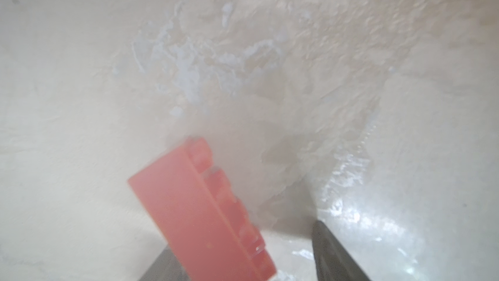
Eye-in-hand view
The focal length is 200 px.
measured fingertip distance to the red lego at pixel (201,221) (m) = 0.039
